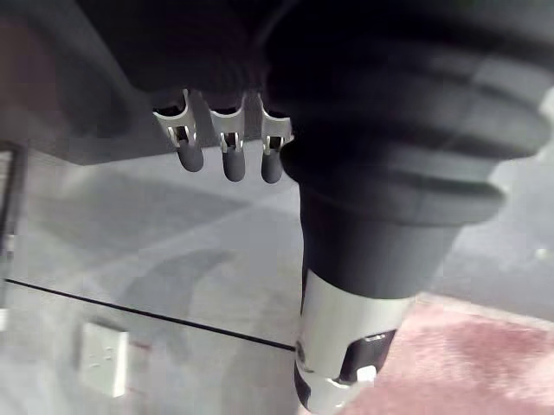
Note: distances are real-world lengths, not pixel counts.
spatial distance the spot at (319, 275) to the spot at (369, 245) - 0.017 m
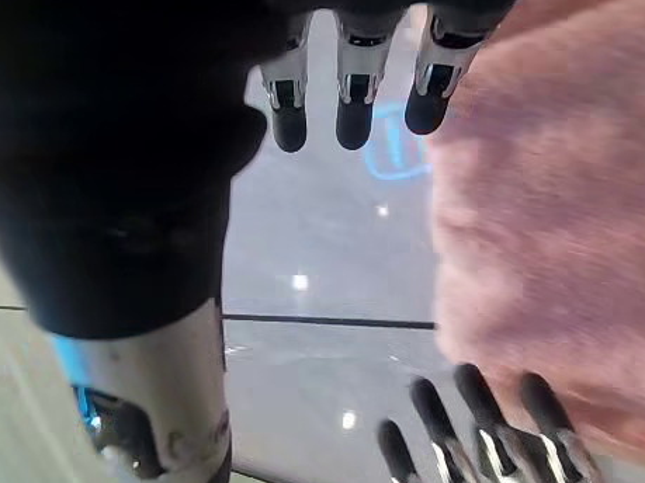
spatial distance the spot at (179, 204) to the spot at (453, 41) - 0.102 m
